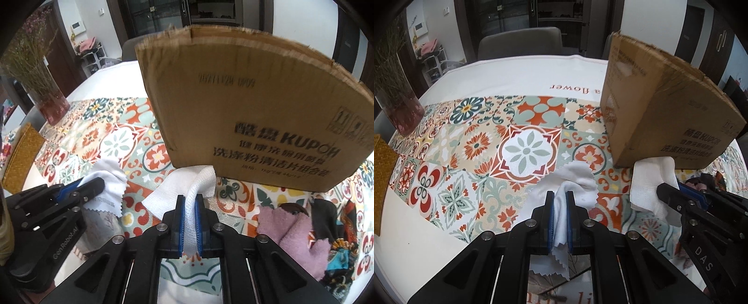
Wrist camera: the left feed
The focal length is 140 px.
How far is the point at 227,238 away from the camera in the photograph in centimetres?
6.5

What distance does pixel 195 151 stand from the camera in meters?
0.143

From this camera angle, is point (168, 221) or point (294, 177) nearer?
point (168, 221)

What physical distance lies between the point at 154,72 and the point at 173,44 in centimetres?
2.4

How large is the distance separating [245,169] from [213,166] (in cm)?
3.4

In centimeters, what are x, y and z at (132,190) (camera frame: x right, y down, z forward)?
(-7.9, 4.1, 18.6)

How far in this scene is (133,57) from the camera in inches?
20.18

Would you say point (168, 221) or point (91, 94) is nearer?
point (168, 221)

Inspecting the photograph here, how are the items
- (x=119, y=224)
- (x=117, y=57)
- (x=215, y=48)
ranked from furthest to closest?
1. (x=117, y=57)
2. (x=119, y=224)
3. (x=215, y=48)

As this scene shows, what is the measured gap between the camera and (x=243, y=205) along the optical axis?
0.524 feet

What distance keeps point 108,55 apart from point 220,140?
204.8cm

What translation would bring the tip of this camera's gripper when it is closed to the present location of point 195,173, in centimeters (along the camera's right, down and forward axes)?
(0.5, -2.4, 0.9)

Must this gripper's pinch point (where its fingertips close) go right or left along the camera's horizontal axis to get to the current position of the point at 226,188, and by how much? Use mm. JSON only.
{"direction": "right", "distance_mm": 45}

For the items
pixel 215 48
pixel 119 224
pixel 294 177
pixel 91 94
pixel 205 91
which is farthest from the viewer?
pixel 91 94

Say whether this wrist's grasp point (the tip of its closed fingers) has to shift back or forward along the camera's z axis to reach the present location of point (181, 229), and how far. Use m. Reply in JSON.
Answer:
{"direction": "back", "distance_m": 0.053}

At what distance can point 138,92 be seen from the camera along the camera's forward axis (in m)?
0.326

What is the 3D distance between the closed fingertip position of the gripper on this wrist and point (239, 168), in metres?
0.062

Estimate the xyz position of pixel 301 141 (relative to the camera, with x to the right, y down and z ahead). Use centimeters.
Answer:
(8.7, -1.5, 8.7)

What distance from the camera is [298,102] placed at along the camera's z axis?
2.50 inches

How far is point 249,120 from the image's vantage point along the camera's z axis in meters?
0.090

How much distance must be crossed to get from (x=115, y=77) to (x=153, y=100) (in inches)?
20.17

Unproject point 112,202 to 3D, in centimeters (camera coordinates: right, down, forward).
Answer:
(-8.8, 4.8, 14.4)

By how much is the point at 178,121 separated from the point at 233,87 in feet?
0.173

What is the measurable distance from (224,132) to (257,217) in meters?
0.112

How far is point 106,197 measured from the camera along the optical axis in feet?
0.459

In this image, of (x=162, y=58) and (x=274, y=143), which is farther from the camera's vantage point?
(x=274, y=143)

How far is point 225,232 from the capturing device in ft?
0.229
